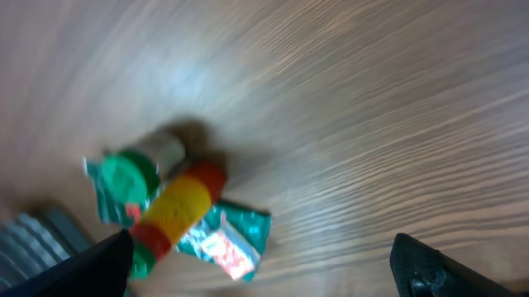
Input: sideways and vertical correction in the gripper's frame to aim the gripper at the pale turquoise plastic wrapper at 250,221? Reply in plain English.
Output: Aligning the claw with the pale turquoise plastic wrapper at 250,221 in the gripper frame takes 0.7 inches to the left and 6.9 inches down.
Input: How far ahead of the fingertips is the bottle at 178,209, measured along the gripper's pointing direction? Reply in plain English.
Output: The forward offset of the bottle at 178,209 from the gripper's fingertips along the gripper's axis is 6.2 inches.
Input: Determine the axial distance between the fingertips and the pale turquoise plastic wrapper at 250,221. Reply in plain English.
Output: In the gripper's forward direction, the gap from the tips to the pale turquoise plastic wrapper at 250,221 measures 8.7 inches.
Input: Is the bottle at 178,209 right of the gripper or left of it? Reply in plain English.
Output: Measured against the claw, the bottle at 178,209 lies left.
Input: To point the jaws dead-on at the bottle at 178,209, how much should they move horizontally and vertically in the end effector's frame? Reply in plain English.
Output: The alignment correction needed for the bottle at 178,209 in the end effector's frame is 3.5 inches to the left and 4.1 inches down.
